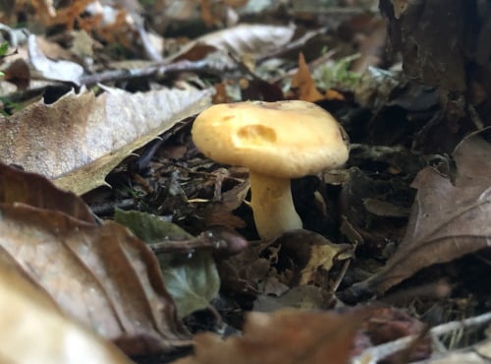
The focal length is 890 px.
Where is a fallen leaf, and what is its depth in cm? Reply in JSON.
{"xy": [242, 40], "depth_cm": 56.2}
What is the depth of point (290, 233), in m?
0.30
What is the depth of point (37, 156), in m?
0.32
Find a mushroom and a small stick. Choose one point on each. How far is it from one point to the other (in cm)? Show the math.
Mushroom: at (272, 151), depth ~ 26.1 cm
Small stick: at (204, 242), depth ~ 26.9 cm
Offset across the image ~ 3.4 cm
Depth offset = 26.9 - 26.1 = 0.8 cm
Total distance = sqrt(offset across the image**2 + depth offset**2) = sqrt(3.4**2 + 0.8**2) = 3.5 cm
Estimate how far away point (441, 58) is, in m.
0.33
